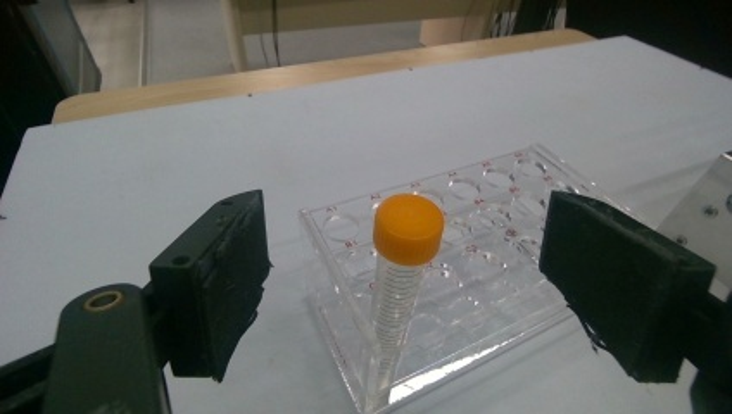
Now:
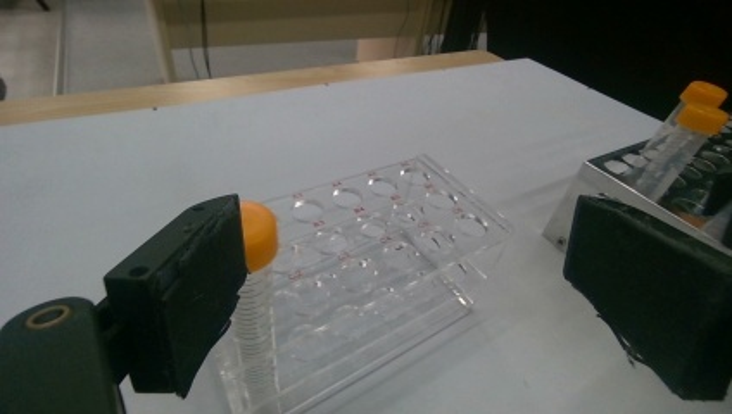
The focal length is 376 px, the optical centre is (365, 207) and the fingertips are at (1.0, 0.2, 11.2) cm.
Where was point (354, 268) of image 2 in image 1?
[479, 260]
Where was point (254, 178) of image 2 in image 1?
[351, 166]
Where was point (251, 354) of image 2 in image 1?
[389, 341]
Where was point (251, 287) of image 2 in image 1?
[401, 277]
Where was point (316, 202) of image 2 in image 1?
[434, 192]
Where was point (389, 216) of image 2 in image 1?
[509, 208]
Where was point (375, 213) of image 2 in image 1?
[493, 204]
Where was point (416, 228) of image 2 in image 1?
[539, 221]
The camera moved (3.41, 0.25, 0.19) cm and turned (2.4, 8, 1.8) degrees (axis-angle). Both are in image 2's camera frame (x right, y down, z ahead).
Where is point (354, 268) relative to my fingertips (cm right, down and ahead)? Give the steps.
Same point in image 1: (479, 260)
Lens distortion: small
With the camera's turn undone = (479, 260) rotated by (-2.4, -8, -1.8) degrees = (426, 272)
Disparity in x = 426 - 354 = 72 px
Pixels from centre = 426 - 365 = 61 px
Depth = (focal length * move right - pixels from centre * move ahead) / disparity = (376 * 3.41 - 61 * 0.19) / 72 = (1282.16 - 11.59) / 72 = 1270.57 / 72 = 17.6 cm
Right of the camera = (x - centre x) * depth / focal length = (354 - 365) * 17.6 / 376 = -0.5 cm
Down from the camera = (y - centre y) * depth / focal length = (268 - 207) * 17.6 / 376 = 2.9 cm
From the fingertips = (right, down, depth) - fingertips = (-0.5, 2.9, 17.6) - (1.0, 0.2, 11.2) = (-1.5, 2.7, 6.4) cm
Would closing now pinch that exact spot? no
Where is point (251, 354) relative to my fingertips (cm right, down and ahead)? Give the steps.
Same point in image 1: (389, 341)
Lens distortion: small
With the camera's turn undone = (389, 341) rotated by (-2.4, -8, -1.8) degrees = (341, 359)
Disparity in x = 341 - 251 = 90 px
Pixels from centre = 341 - 365 = -24 px
Depth = (focal length * move right - pixels from centre * move ahead) / disparity = (376 * 3.41 - (-24) * 0.19) / 90 = (1282.16 - (-4.56)) / 90 = 1286.72 / 90 = 14.3 cm
Right of the camera = (x - centre x) * depth / focal length = (251 - 365) * 14.3 / 376 = -4.3 cm
Down from the camera = (y - centre y) * depth / focal length = (354 - 207) * 14.3 / 376 = 5.6 cm
From the fingertips = (right, down, depth) - fingertips = (-4.3, 5.6, 14.3) - (1.0, 0.2, 11.2) = (-5.3, 5.4, 3.1) cm
Would closing now pinch that exact spot? no
